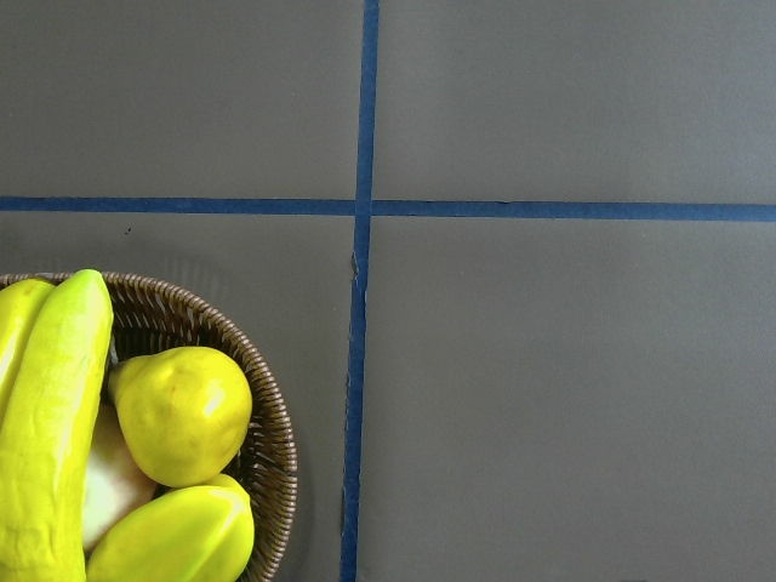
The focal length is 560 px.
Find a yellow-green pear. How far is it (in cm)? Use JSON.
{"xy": [183, 414], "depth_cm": 28.1}
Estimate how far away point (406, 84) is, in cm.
35.7
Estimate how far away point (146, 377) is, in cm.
29.2
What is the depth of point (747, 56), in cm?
33.4
